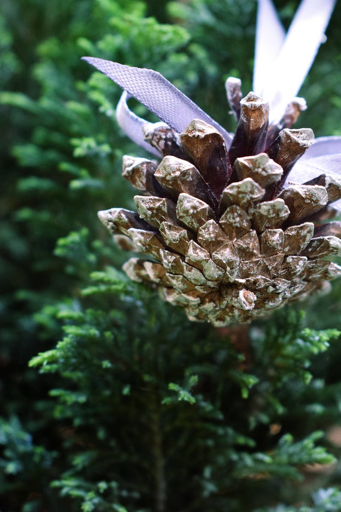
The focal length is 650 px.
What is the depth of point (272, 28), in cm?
20.0
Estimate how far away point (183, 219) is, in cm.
15.0
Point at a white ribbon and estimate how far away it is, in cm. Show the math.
Pixel: (156, 94)
Endpoints: (83, 57), (231, 140)
Size in the image = √((231 − 83)² + (140 − 57)²) = 170 px
Physical size ≈ 4.2 cm
Depth = focal length × physical size / size in the image = 650 × 4.2 / 170 = 16.1 cm
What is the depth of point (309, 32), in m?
0.189
